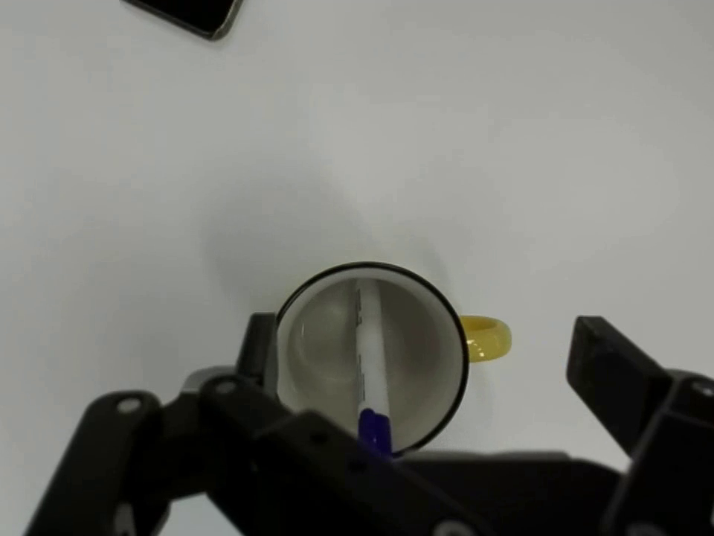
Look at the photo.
(1) Compute the depth of the cup handle at (489, 339) in camera coordinates. Use cm. Round it.
Solution: 28
(2) Need depth of the spot at pixel (271, 292) from the camera. Use cm. Round it.
Solution: 34
(3) What's the camera depth reading for the spot at pixel (512, 39)? Use cm. Round it.
Solution: 34
